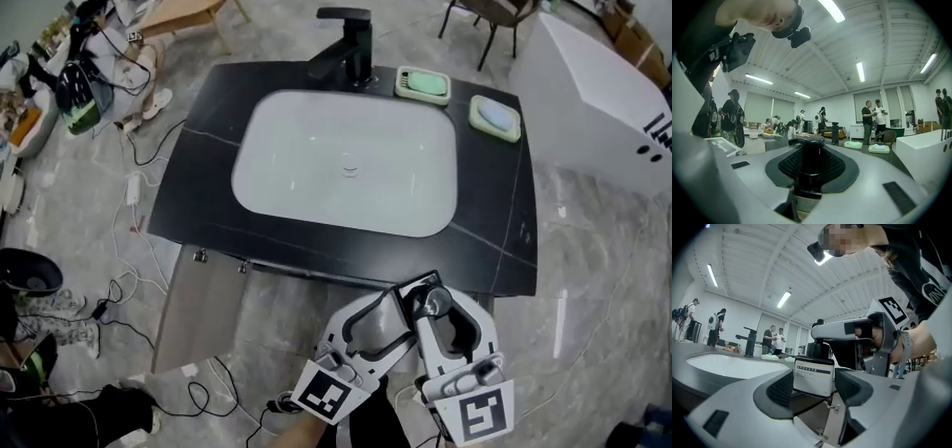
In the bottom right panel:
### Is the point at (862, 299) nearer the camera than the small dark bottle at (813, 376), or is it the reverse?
small dark bottle at (813, 376)

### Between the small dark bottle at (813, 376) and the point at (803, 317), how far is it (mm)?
4044

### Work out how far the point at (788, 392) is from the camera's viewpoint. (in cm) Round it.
9

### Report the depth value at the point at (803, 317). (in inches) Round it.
155

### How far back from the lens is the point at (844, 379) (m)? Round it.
0.09

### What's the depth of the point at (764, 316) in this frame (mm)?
3380

